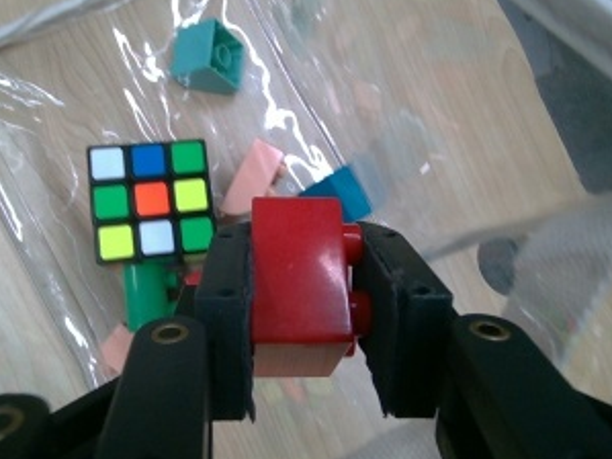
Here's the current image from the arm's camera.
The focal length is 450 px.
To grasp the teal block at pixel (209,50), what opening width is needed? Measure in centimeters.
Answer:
In reality, the teal block at pixel (209,50) is 4.1 centimeters wide.
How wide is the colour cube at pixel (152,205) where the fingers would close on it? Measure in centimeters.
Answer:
The physical width of the colour cube at pixel (152,205) comes out to 5.3 centimeters.
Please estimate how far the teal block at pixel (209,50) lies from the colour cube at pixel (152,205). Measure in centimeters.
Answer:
As the crow flies, the teal block at pixel (209,50) to the colour cube at pixel (152,205) is 10.3 centimeters.
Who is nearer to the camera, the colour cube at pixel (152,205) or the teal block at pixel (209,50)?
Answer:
Of the colour cube at pixel (152,205) and the teal block at pixel (209,50), nearest the camera position is the colour cube.
